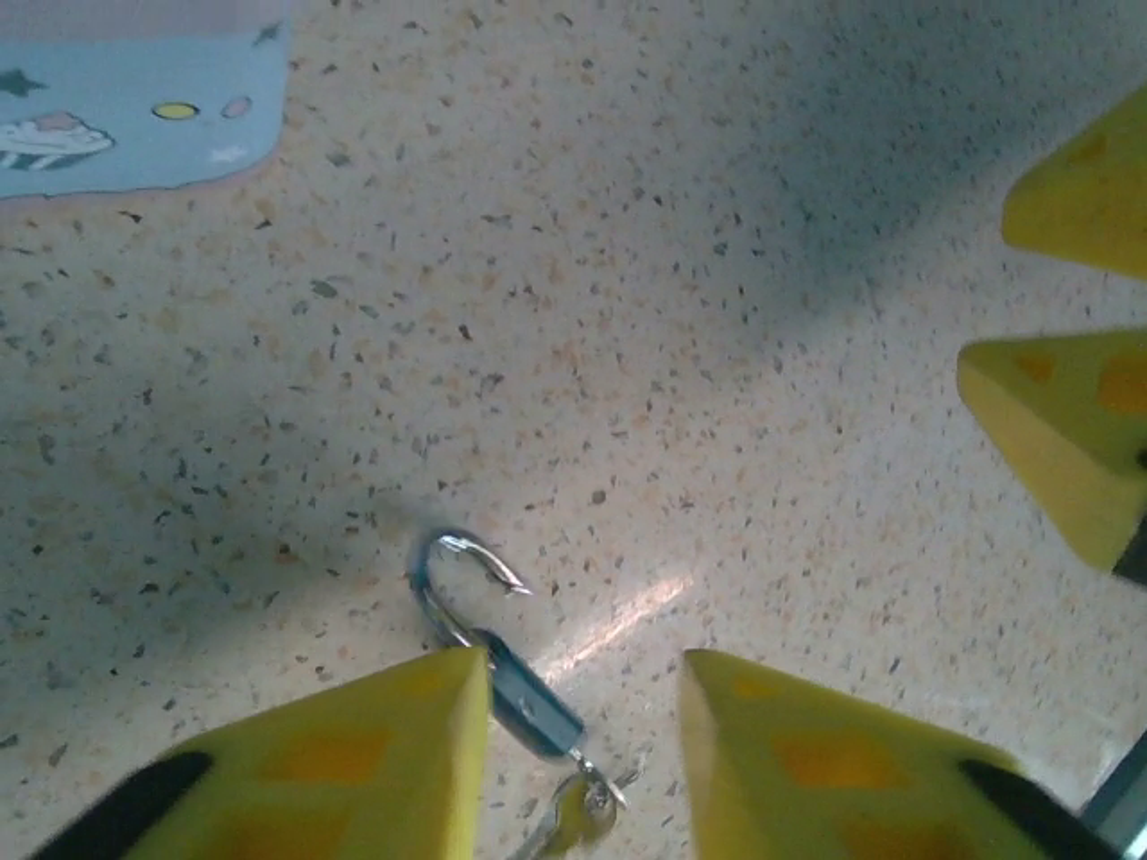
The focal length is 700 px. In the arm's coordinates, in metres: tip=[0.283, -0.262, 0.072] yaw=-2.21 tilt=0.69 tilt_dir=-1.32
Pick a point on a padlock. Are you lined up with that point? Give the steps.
Padlock: pixel (524, 701)
Going straight down, the gripper lands at: (454, 602)
Gap right in the picture ≈ 0.011 m
Gap up in the picture ≈ -0.018 m
Picture right, in the arm's axes = (cos(yaw), sin(yaw)) = (cos(-2.21), sin(-2.21)) = (-0.597, -0.803)
Picture up, in the arm's axes = (-sin(yaw), cos(yaw)) = (0.803, -0.597)
Move = gap right × picture right + gap up × picture up = 0.011 × (-0.597, -0.803) + (-0.018) × (0.803, -0.597) = (-0.021, 0.002) m
New position = tip + move = (0.283, -0.262) + (-0.021, 0.002) = (0.262, -0.260) m
Length of the move = √((-0.021)² + 0.002²) = 0.021 m
Lined up (within 0.02 m)? 0.021 ≥ 0.02, so no
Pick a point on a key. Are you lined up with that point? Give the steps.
Key: pixel (586, 816)
Going straight down, the gripper lands at: (454, 602)
Gap right in the picture ≈ 0.032 m
Gap up in the picture ≈ -0.052 m
Picture right, in the arm's axes = (cos(yaw), sin(yaw)) = (cos(-2.21), sin(-2.21)) = (-0.597, -0.803)
Picture up, in the arm's axes = (-sin(yaw), cos(yaw)) = (0.803, -0.597)
Move = gap right × picture right + gap up × picture up = 0.032 × (-0.597, -0.803) + (-0.052) × (0.803, -0.597) = (-0.061, 0.005) m
New position = tip + move = (0.283, -0.262) + (-0.061, 0.005) = (0.222, -0.257) m
Length of the move = √((-0.061)² + 0.005²) = 0.061 m
Lined up (within 0.02 m)? 0.061 ≥ 0.02, so no
